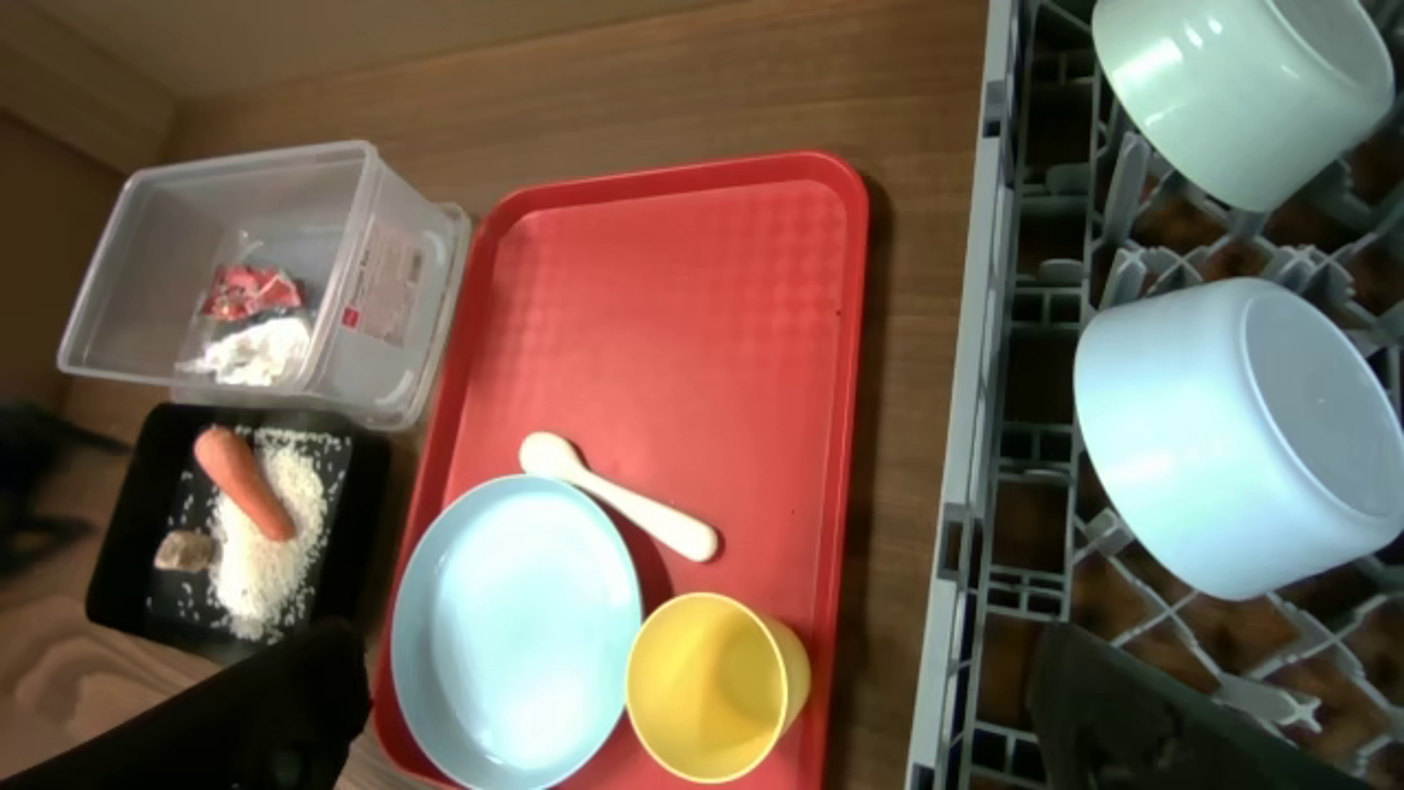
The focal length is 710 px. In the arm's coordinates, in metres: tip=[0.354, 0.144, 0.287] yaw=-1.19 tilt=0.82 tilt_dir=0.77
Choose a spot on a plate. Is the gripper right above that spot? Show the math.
Plate: at (518, 602)
Spot straight below the gripper: (919, 635)
Gap right in the image: about -0.243 m
Gap up in the image: about 0.018 m
Image right, in the arm's axes = (cos(yaw), sin(yaw)) = (cos(-1.19), sin(-1.19)) = (0.372, -0.928)
Image up, in the arm's axes = (-sin(yaw), cos(yaw)) = (0.928, 0.372)
Move = gap right * image right + gap up * image up = -0.243 * (0.372, -0.928) + 0.018 * (0.928, 0.372) = (-0.074, 0.232) m
Target = tip + move = (0.354, 0.144) + (-0.074, 0.232) = (0.280, 0.376) m
Distance to move = sqrt((-0.074)^2 + 0.232^2) = 0.244 m
Lined up (within 0.02 m)? 0.244 >= 0.02, so no
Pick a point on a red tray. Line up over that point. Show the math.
Red tray: at (661, 317)
Spot straight below the gripper: (919, 635)
Gap right in the image: about -0.146 m
Gap up in the image: about 0.197 m
Image right, in the arm's axes = (cos(yaw), sin(yaw)) = (cos(-1.19), sin(-1.19)) = (0.372, -0.928)
Image up, in the arm's axes = (-sin(yaw), cos(yaw)) = (0.928, 0.372)
Move = gap right * image right + gap up * image up = -0.146 * (0.372, -0.928) + 0.197 * (0.928, 0.372) = (0.129, 0.209) m
Target = tip + move = (0.354, 0.144) + (0.129, 0.209) = (0.483, 0.353) m
Distance to move = sqrt(0.129^2 + 0.209^2) = 0.246 m
Lined up to begin with (within 0.02 m)? 0.246 >= 0.02, so no
